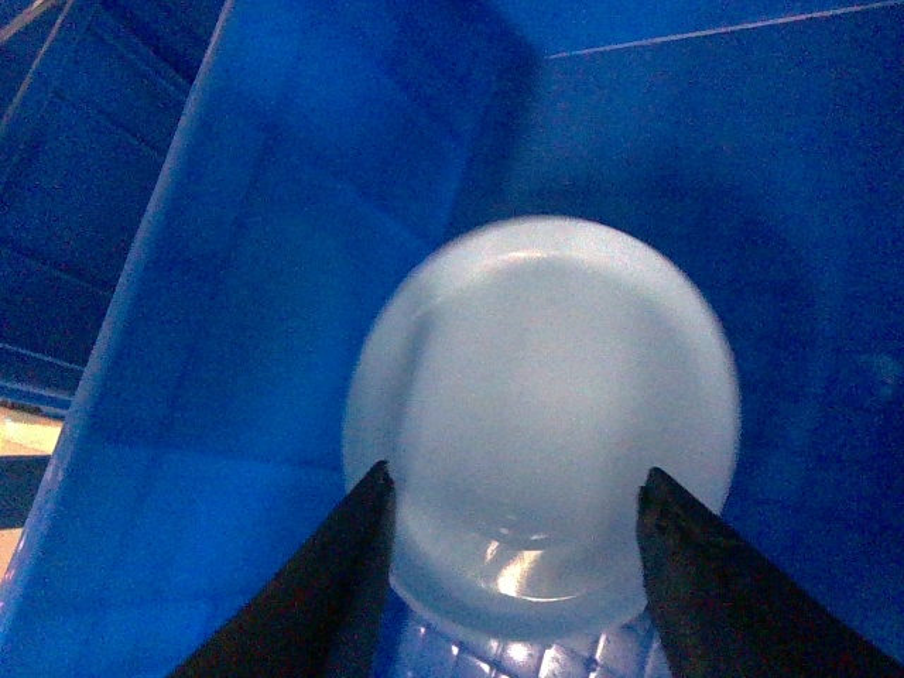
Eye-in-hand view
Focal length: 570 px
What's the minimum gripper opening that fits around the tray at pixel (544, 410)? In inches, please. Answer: 7.3 in
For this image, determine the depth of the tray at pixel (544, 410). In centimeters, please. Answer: 28.1 cm
